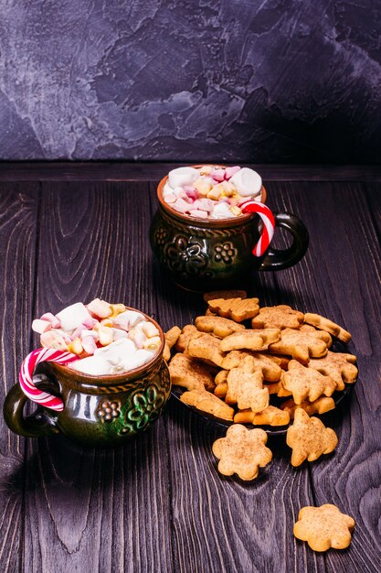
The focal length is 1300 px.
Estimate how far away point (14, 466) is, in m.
1.087
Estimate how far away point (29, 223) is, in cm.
140.2
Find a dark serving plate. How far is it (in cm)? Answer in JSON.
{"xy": [275, 401], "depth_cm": 113.9}
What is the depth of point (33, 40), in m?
1.450
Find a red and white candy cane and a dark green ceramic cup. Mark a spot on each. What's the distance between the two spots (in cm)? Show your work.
Red and white candy cane: pixel (30, 371), depth ~ 103.6 cm
Dark green ceramic cup: pixel (95, 403), depth ~ 105.1 cm
Offset across the image ~ 5.7 cm
Depth offset = 105.1 - 103.6 = 1.5 cm
Straight-line distance = sqrt(offset across the image**2 + depth offset**2) = sqrt(5.7**2 + 1.5**2) = 5.9 cm
